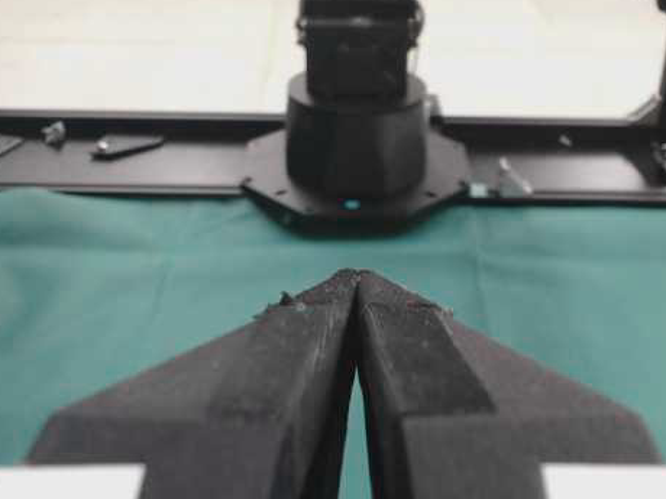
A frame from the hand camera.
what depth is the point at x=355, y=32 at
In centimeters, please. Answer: Maybe 64.6 centimeters.
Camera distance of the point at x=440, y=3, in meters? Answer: About 3.217 meters.
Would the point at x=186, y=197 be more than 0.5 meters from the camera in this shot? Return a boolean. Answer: true
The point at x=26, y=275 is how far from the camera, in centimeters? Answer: Maybe 61.9 centimeters.
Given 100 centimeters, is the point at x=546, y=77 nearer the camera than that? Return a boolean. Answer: false
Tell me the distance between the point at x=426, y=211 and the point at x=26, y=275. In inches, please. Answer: Roughly 11.5 inches in a straight line.
